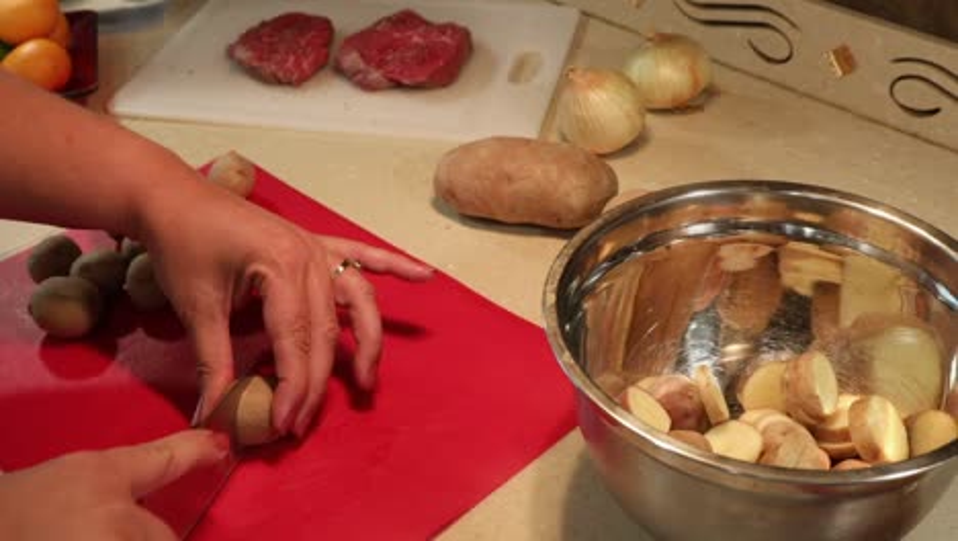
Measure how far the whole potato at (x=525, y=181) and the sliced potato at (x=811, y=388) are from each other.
roughly 31.0 cm
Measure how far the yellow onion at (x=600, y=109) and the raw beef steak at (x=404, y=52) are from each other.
roughly 21.4 cm
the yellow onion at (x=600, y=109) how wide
roughly 6.8 cm
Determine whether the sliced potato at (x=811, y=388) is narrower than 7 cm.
yes
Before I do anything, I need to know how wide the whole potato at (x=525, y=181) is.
roughly 5.9 cm
